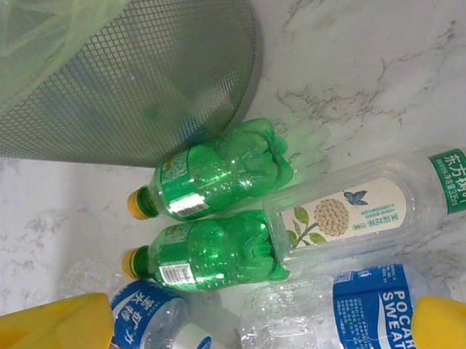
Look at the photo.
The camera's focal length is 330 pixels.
- Would a small pan to the right move the yellow cap @ (x=138, y=213) closer to the edge of the picture?
a) yes b) no
- a
- Moving the yellow cap @ (x=138, y=213) away from the photo's centre by pushing: which side is the pusher on, left or right?
a) left b) right
- b
